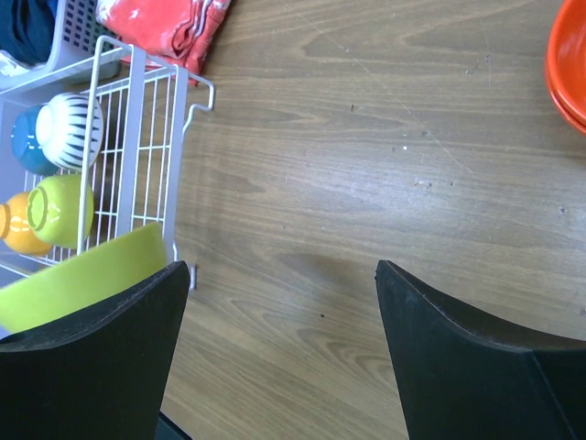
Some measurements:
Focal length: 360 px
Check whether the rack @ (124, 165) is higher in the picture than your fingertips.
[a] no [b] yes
b
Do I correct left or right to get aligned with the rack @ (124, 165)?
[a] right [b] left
b
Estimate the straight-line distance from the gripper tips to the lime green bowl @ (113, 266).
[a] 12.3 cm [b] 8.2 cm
a
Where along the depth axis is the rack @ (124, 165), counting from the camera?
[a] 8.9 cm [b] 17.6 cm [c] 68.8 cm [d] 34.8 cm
d
